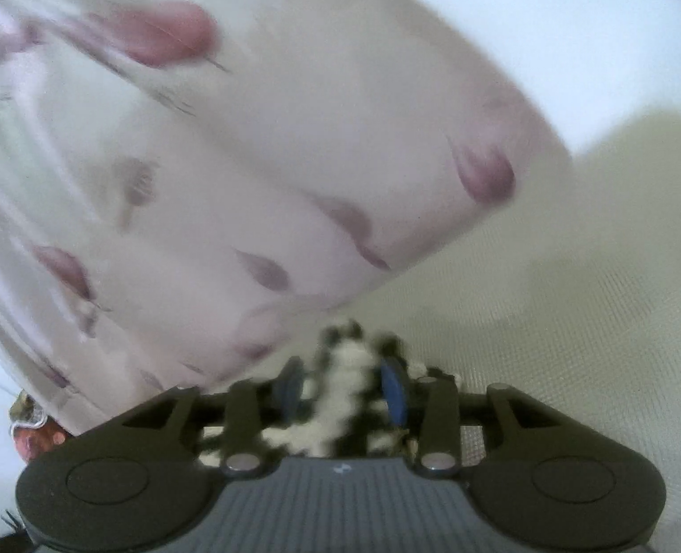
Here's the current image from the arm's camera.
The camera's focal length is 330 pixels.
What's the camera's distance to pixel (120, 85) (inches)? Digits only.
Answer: 11.8
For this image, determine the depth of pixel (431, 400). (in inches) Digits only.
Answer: 3.1
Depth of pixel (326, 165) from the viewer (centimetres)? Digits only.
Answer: 30.2
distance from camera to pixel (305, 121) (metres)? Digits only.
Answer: 0.278
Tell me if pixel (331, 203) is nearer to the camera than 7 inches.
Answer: no
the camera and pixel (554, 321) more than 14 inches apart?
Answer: no
